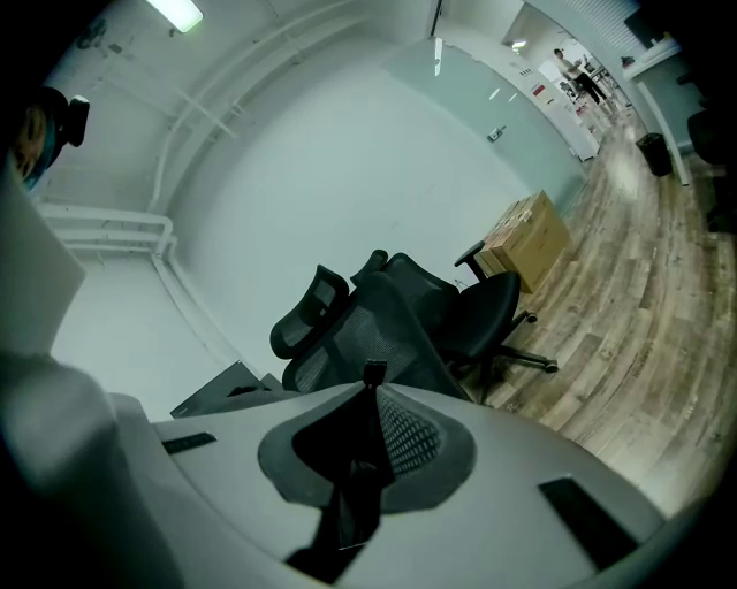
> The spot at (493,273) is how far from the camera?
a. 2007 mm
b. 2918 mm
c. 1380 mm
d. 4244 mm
c
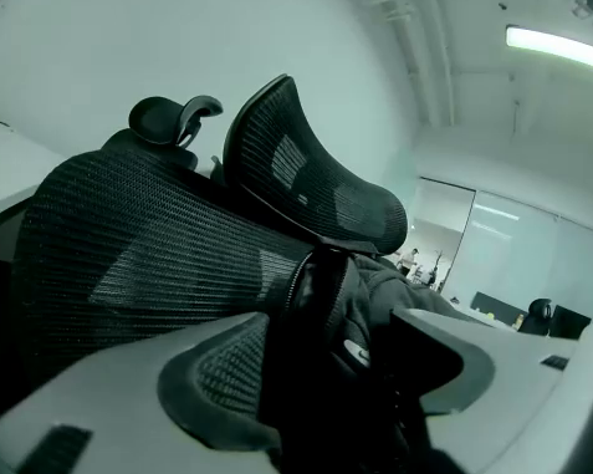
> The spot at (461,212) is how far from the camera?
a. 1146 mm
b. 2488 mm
b
